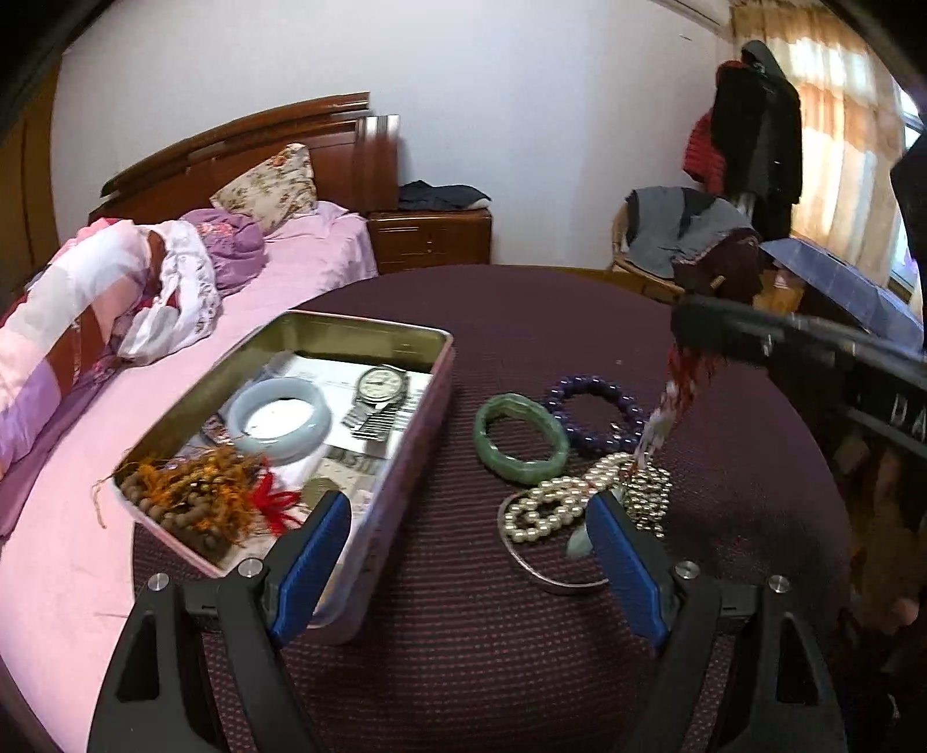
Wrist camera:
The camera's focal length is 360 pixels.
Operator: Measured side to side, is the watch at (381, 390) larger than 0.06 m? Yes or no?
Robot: No
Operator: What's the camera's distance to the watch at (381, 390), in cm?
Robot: 24.1 cm
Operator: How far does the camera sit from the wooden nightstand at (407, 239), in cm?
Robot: 140.3 cm
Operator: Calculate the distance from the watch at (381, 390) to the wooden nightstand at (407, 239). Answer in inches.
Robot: 53.5 in
